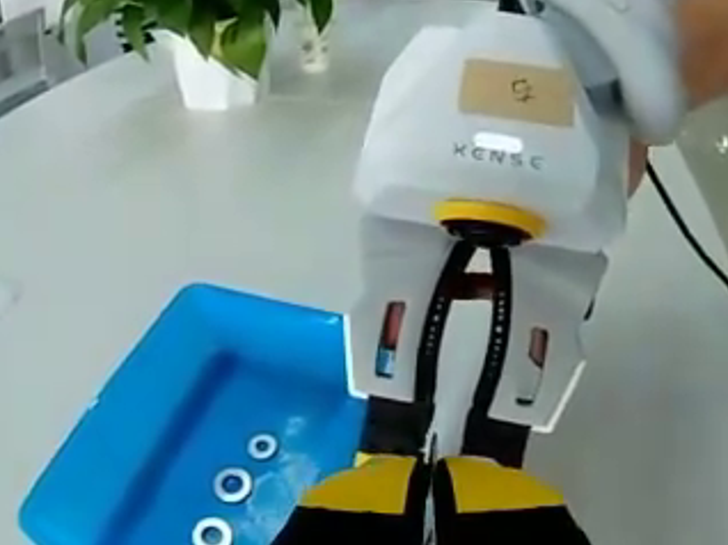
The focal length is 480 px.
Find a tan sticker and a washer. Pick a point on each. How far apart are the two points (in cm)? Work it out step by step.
Tan sticker: at (536, 95), depth ≈ 10.0 cm
Washer: at (211, 534), depth ≈ 17.6 cm
Gap in the image plane ≈ 20.7 cm
Depth gap = 17.6 - 10.0 = 7.6 cm
Distance = √(gap in the image plane² + depth gap²) = √(20.7² + 7.6²) = 22.1 cm
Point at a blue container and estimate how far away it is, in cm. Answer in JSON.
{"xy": [230, 365], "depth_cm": 26.1}
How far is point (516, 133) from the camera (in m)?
0.098
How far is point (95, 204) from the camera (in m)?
0.408
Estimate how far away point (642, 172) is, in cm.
18.6
